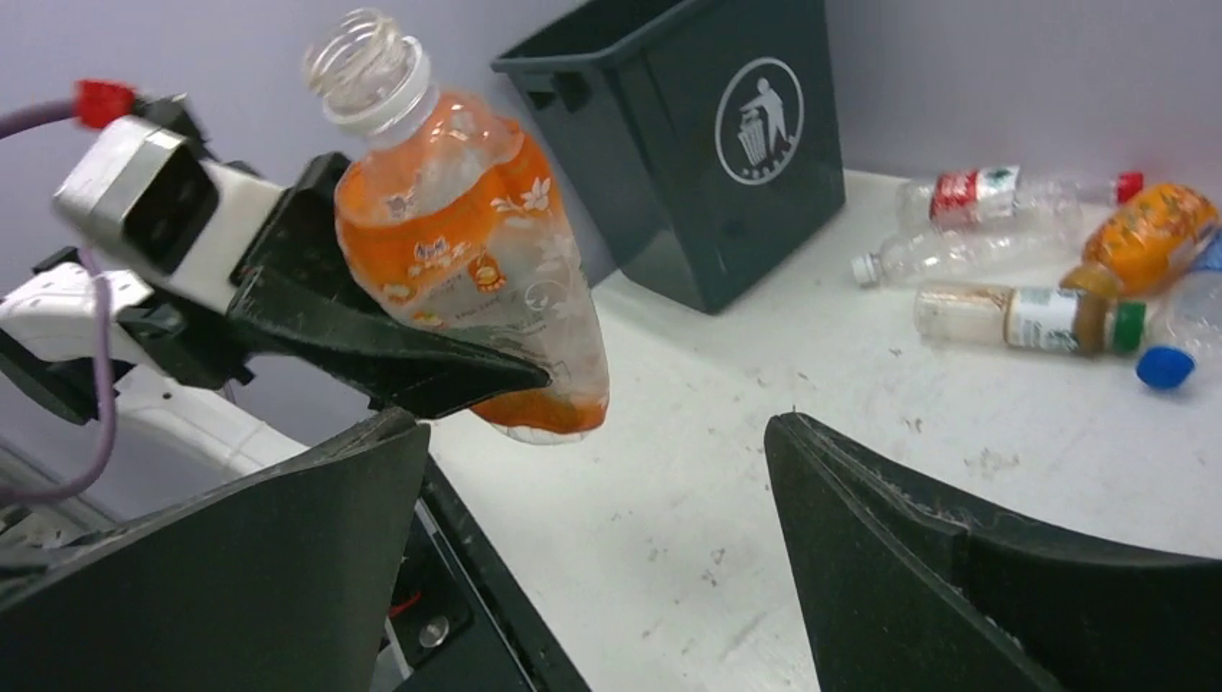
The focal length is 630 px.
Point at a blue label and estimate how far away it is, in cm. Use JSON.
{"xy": [1206, 263], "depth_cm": 48.9}
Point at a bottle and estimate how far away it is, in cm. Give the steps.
Pixel: (451, 224)
Endpoints: (349, 264), (558, 194)
Size in pixels = sqrt((558 - 349)^2 + (264 - 194)^2) = 220 px
Physical size: about 6.7 cm
Distance from the camera = focal length * physical size / size in pixels = 630 * 6.7 / 220 = 19.2 cm
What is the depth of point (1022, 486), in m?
0.469
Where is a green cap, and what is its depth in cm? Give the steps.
Pixel: (1130, 310)
Endpoints: (1124, 354), (1132, 301)
Size in pixels = sqrt((1132 - 1124)^2 + (354 - 301)^2) = 54 px
Physical size: about 4.2 cm
Distance from the camera = focal length * physical size / size in pixels = 630 * 4.2 / 54 = 49.0 cm
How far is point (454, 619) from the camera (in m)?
0.578
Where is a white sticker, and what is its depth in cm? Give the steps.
Pixel: (1041, 309)
Endpoints: (1042, 350), (1044, 288)
Size in pixels = sqrt((1044 - 1042)^2 + (350 - 288)^2) = 62 px
Physical size: about 5.3 cm
Distance from the camera = focal length * physical size / size in pixels = 630 * 5.3 / 62 = 53.9 cm
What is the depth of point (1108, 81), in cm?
57.5
